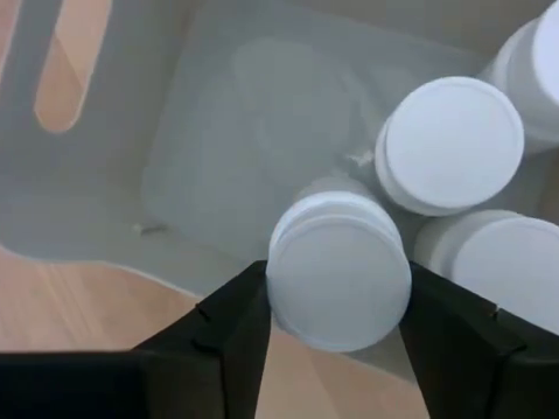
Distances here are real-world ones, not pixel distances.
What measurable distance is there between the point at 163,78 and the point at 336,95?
85 millimetres

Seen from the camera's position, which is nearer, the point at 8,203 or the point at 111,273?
the point at 8,203

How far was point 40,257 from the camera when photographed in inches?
4.86

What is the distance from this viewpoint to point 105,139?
6.40 inches

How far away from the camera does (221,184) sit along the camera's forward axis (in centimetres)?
19.0

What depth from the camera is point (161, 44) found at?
176 mm

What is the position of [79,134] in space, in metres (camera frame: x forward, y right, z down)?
(0.149, -0.077, -0.029)

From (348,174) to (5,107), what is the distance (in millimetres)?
131

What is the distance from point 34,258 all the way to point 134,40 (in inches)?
3.73

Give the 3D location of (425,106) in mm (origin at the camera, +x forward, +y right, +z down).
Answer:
(101, 40, -28)

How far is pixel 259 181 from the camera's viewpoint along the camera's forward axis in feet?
0.609

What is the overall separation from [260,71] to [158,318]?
5.34 inches

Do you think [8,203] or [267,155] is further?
[267,155]

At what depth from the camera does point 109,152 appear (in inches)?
6.63

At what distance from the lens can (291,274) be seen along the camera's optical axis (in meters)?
0.087

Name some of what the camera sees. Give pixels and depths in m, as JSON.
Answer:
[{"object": "white pill bottle", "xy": [341, 273], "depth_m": 0.085}, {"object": "basket", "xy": [258, 127], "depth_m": 0.185}]

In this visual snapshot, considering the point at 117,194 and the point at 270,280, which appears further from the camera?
the point at 117,194

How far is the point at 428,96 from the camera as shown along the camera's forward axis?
0.100 meters
